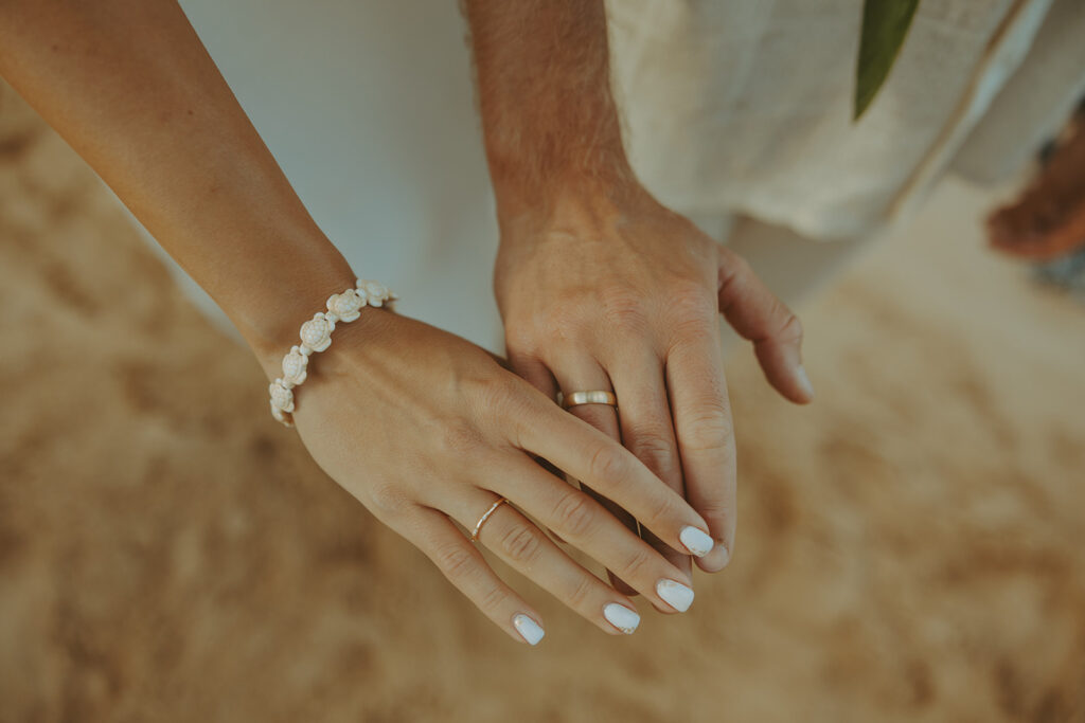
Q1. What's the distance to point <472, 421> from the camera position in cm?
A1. Along the camera's viewing axis, point <472, 421> is 28.6 centimetres out.

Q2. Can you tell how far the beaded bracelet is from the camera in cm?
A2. The camera sees the beaded bracelet at a depth of 28.4 centimetres.

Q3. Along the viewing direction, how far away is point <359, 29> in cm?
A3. Seen from the camera, point <359, 29> lies at a depth of 35.4 centimetres.

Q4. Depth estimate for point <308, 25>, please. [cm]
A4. The camera is separated from point <308, 25> by 34.5 centimetres.

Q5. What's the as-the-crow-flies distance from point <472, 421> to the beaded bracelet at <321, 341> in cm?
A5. The vector from point <472, 421> to the beaded bracelet at <321, 341> has a length of 5.9 centimetres.

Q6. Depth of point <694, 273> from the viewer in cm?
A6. The estimated depth of point <694, 273> from the camera is 31.8 centimetres.

